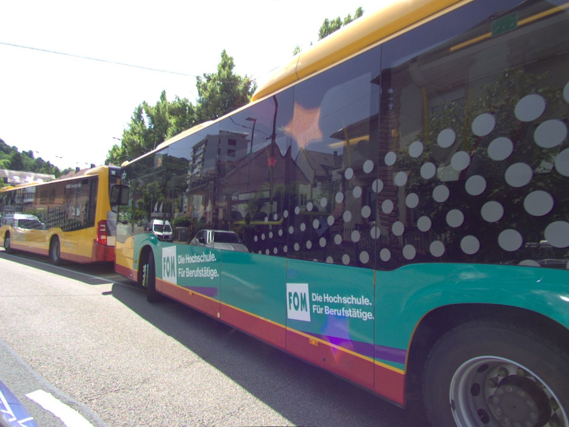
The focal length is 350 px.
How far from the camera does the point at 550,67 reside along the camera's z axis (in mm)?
1776

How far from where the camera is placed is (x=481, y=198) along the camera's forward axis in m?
1.99

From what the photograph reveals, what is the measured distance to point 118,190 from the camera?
8426 millimetres

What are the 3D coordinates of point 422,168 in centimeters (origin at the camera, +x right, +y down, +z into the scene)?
(90, -28, 233)

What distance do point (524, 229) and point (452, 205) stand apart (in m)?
0.41

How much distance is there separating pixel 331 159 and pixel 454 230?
12.9 feet

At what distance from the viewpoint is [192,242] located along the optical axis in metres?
4.93

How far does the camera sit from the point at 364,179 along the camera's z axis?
2637 millimetres

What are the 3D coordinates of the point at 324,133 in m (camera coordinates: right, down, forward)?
(0.59, -1.15, 5.29)

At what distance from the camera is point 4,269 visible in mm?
9028

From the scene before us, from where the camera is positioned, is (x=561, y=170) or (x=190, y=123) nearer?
(x=561, y=170)

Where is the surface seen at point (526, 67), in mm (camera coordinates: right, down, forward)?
(1215, -714, 1808)

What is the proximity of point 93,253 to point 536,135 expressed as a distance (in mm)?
10264

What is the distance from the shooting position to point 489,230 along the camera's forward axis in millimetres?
1945

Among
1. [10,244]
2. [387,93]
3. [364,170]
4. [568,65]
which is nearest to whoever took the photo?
[568,65]

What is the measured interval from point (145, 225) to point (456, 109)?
5872 millimetres

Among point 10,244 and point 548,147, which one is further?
point 10,244

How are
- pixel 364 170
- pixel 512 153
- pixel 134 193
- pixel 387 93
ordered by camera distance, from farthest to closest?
pixel 134 193 > pixel 364 170 > pixel 387 93 > pixel 512 153

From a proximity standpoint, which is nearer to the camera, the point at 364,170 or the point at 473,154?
the point at 473,154

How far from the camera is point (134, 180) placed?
293 inches

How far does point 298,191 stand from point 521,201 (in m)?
1.76

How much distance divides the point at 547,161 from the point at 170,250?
495cm

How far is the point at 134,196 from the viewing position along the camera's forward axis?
24.1ft
